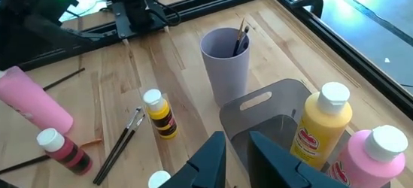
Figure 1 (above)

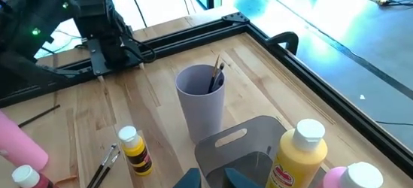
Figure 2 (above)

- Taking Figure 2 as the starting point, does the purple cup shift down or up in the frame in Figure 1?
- up
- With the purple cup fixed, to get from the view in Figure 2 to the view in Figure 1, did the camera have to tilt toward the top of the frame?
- no
